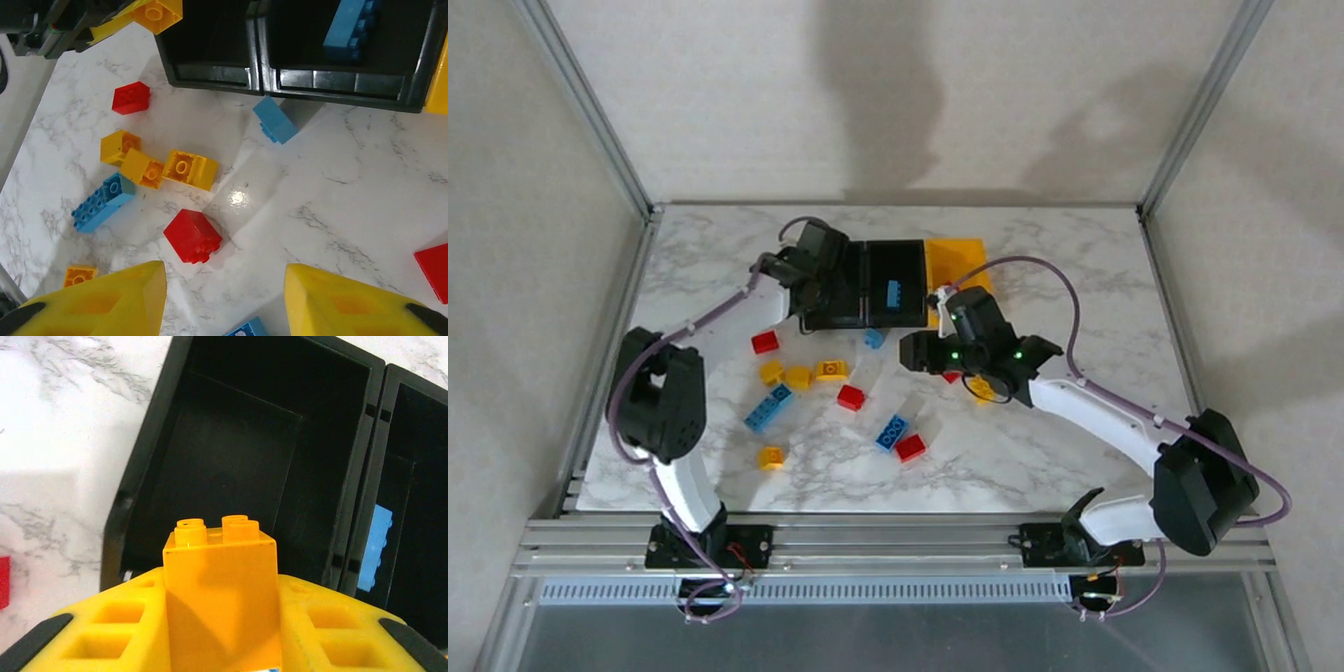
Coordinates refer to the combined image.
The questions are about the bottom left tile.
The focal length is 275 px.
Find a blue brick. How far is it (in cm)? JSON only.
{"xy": [378, 547], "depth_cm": 20.3}
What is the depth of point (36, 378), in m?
0.190
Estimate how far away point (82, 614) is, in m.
0.065
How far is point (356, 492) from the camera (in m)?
0.154
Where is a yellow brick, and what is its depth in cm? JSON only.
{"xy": [221, 589], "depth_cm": 7.4}
